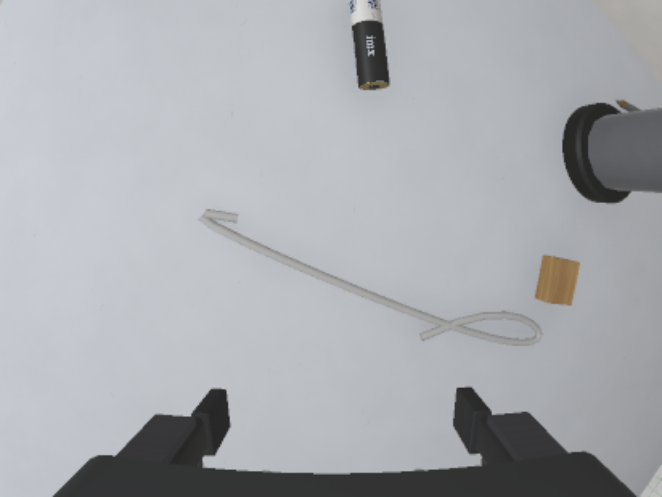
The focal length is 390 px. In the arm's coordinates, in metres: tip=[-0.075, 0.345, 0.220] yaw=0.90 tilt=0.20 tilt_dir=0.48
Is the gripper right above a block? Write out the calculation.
Block: pixel (556, 280)
Going straight down, the gripper lands at: (309, 324)
Offset right in the picture ≈ 0.197 m
Offset up in the picture ≈ 0.027 m
Picture right, in the arm's axes = (cos(yaw), sin(yaw)) = (cos(0.90), sin(0.90)) = (0.622, 0.783)
Picture up, in the arm's axes = (-sin(yaw), cos(yaw)) = (-0.783, 0.622)
Move = offset right × picture right + offset up × picture up = 0.197 × (0.622, 0.783) + 0.027 × (-0.783, 0.622) = (0.101, 0.171) m
Target = tip + move = (-0.075, 0.345) + (0.101, 0.171) = (0.026, 0.516) m
Length of the move = √(0.101² + 0.171²) = 0.199 m
Lined up (within 0.02 m)? 0.199 ≥ 0.02, so no
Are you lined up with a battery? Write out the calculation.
Battery: pixel (368, 41)
Going straight down, the gripper lands at: (309, 324)
Offset right in the picture ≈ 0.038 m
Offset up in the picture ≈ 0.191 m
Picture right, in the arm's axes = (cos(yaw), sin(yaw)) = (cos(0.90), sin(0.90)) = (0.622, 0.783)
Picture up, in the arm's axes = (-sin(yaw), cos(yaw)) = (-0.783, 0.622)
Move = offset right × picture right + offset up × picture up = 0.038 × (0.622, 0.783) + 0.191 × (-0.783, 0.622) = (-0.126, 0.149) m
Target = tip + move = (-0.075, 0.345) + (-0.126, 0.149) = (-0.201, 0.494) m
Length of the move = √((-0.126)² + 0.149²) = 0.195 m
Lined up (within 0.02 m)? 0.195 ≥ 0.02, so no
